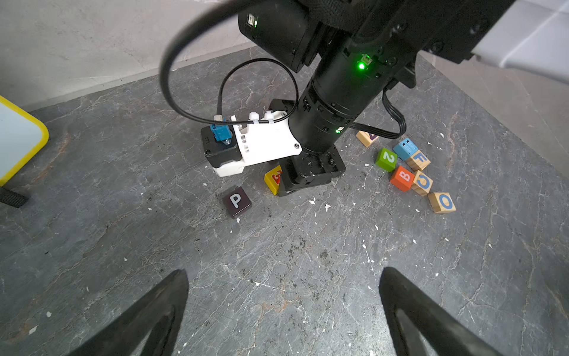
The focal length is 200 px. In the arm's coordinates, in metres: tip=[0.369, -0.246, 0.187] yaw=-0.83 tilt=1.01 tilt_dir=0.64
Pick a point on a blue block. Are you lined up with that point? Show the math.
Blue block: pixel (406, 147)
Spot straight below the gripper: (262, 289)
Offset right in the image: about 0.248 m
Offset up in the image: about 0.211 m
Image right, in the arm's axes = (cos(yaw), sin(yaw)) = (cos(-0.83), sin(-0.83)) = (0.675, -0.738)
Image up, in the arm's axes = (-sin(yaw), cos(yaw)) = (0.738, 0.675)
Move = offset right * image right + offset up * image up = 0.248 * (0.675, -0.738) + 0.211 * (0.738, 0.675) = (0.323, -0.041) m
New position = tip + move = (0.369, -0.246) + (0.323, -0.041) = (0.692, -0.287) m
Length of the move = sqrt(0.323^2 + (-0.041)^2) = 0.326 m
Lined up (within 0.02 m)? 0.326 >= 0.02, so no
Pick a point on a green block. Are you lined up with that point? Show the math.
Green block: pixel (386, 161)
Spot straight below the gripper: (262, 289)
Offset right in the image: about 0.203 m
Offset up in the image: about 0.182 m
Image right, in the arm's axes = (cos(yaw), sin(yaw)) = (cos(-0.83), sin(-0.83)) = (0.675, -0.738)
Image up, in the arm's axes = (-sin(yaw), cos(yaw)) = (0.738, 0.675)
Move = offset right * image right + offset up * image up = 0.203 * (0.675, -0.738) + 0.182 * (0.738, 0.675) = (0.271, -0.027) m
New position = tip + move = (0.369, -0.246) + (0.271, -0.027) = (0.640, -0.273) m
Length of the move = sqrt(0.271^2 + (-0.027)^2) = 0.272 m
Lined up (within 0.02 m)? 0.272 >= 0.02, so no
